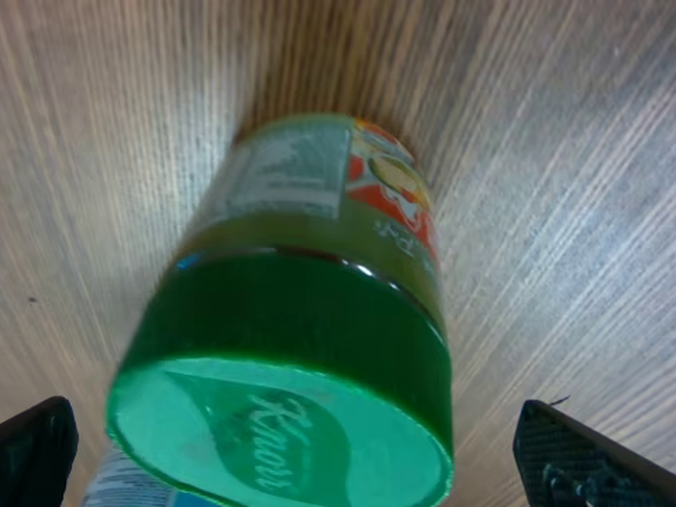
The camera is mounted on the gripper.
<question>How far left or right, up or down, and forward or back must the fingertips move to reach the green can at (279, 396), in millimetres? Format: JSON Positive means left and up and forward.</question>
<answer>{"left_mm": 2, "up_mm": 21, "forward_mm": -17}</answer>
